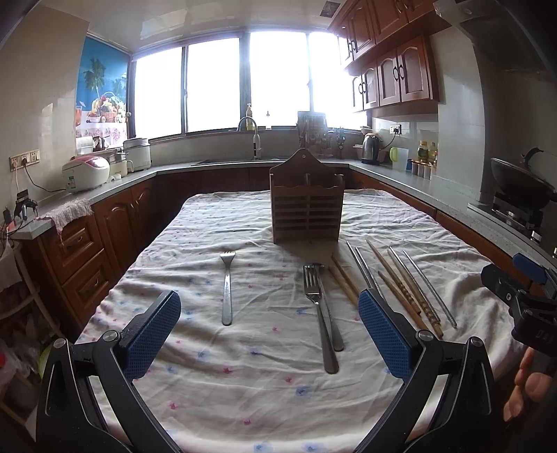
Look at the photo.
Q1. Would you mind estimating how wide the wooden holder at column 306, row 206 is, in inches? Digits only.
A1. 5.8

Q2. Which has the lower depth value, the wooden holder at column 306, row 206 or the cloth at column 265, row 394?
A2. cloth

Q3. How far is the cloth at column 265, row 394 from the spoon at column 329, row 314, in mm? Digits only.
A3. 134

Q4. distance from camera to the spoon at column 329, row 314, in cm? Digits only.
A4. 25.2

